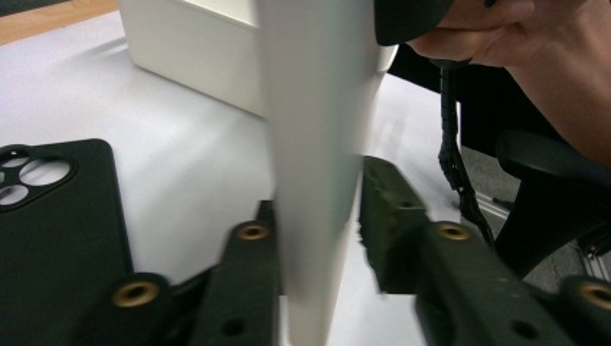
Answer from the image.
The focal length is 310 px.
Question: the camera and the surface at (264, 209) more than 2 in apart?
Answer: yes

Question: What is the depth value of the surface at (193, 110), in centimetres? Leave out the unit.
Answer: 32.4

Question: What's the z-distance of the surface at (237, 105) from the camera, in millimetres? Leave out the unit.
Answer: 338

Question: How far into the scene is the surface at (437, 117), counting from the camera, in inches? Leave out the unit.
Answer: 16.7

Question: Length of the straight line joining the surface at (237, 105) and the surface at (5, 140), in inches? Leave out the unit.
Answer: 7.6

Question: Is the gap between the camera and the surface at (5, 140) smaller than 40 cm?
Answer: yes

